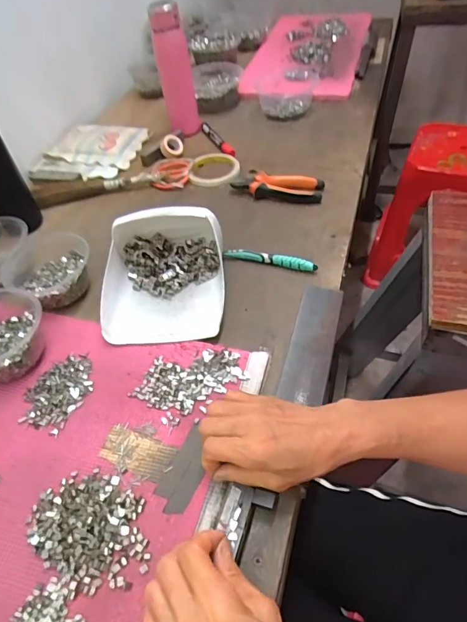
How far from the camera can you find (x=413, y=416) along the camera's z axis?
1.189ft

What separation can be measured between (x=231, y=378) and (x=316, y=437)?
13.7cm

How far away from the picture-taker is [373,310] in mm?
929

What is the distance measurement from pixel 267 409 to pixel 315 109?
2.431 ft

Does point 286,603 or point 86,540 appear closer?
point 86,540

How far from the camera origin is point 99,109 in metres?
1.028

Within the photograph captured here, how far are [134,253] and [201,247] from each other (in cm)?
9.3

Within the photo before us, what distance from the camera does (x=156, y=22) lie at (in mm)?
731

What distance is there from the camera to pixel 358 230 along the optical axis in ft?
5.520

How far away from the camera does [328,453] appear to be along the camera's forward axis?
0.340 meters

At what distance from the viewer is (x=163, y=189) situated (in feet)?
2.431

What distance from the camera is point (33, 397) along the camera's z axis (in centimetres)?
46.0

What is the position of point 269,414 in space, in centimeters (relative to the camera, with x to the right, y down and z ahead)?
(3.0, 8.7, 35.2)

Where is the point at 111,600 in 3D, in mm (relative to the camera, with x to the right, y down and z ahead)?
(-97, 231, 333)

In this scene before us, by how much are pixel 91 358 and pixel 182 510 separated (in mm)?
209

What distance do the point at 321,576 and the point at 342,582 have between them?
0.024 meters

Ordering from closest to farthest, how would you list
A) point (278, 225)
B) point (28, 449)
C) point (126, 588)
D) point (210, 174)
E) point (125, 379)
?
point (126, 588) → point (28, 449) → point (125, 379) → point (278, 225) → point (210, 174)

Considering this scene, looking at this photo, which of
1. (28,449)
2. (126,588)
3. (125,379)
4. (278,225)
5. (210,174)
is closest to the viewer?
(126,588)

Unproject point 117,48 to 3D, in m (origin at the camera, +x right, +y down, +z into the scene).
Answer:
(-0.301, -0.679, 1.080)

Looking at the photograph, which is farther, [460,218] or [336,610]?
[460,218]

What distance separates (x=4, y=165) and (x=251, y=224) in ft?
1.267

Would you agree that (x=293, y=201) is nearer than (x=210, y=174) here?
Yes

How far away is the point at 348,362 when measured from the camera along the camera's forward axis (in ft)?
3.814
